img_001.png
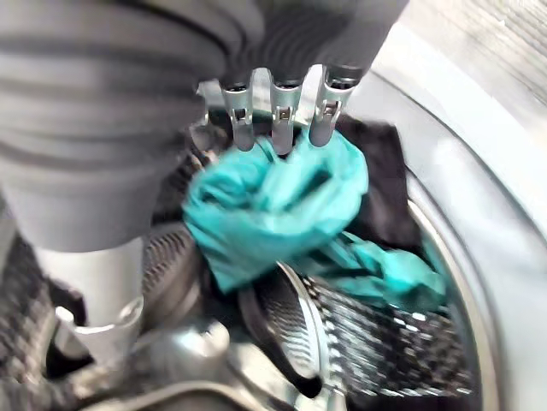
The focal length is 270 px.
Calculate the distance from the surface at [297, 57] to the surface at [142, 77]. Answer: Roughly 5.3 centimeters
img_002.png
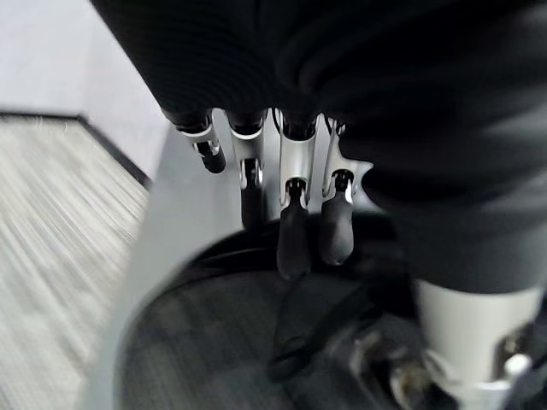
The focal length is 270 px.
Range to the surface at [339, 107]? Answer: Roughly 6.3 centimeters
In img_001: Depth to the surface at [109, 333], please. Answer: Roughly 7.7 centimeters
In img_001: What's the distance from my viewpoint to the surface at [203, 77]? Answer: Roughly 6.4 centimeters
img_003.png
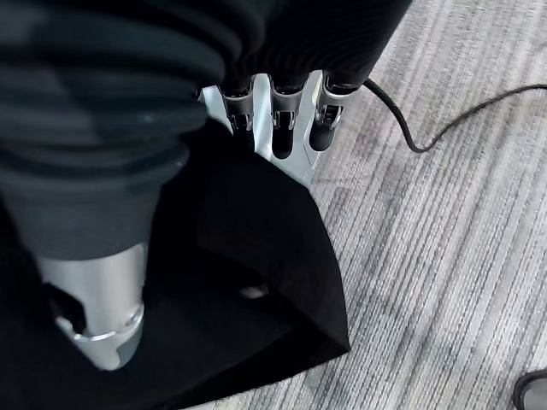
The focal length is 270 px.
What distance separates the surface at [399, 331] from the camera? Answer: Roughly 32.5 centimeters
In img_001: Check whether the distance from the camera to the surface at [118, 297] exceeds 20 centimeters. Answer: No
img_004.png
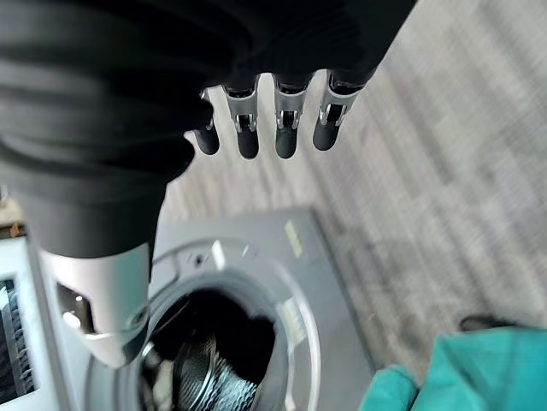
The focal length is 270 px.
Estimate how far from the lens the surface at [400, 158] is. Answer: Roughly 63.0 centimeters
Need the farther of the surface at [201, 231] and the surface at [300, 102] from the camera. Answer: The surface at [201, 231]
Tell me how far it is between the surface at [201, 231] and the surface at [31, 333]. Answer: Roughly 30.2 centimeters
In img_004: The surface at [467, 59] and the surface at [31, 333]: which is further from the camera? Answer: The surface at [467, 59]
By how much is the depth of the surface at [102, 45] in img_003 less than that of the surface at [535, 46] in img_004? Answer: 40.8 centimeters
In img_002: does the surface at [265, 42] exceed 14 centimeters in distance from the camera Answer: No
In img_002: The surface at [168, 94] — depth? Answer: Roughly 8.5 centimeters
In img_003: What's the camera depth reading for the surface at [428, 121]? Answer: Roughly 34.5 centimeters
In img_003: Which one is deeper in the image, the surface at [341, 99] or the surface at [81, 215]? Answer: The surface at [341, 99]
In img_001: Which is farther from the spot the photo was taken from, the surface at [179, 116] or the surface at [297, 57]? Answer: The surface at [297, 57]
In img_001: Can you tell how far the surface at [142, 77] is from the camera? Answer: Roughly 5.1 centimeters
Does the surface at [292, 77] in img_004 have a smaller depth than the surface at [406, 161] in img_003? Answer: Yes
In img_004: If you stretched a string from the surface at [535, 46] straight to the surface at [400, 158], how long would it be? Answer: Roughly 27.9 centimeters
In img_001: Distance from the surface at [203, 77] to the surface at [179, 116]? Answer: Roughly 1.2 centimeters
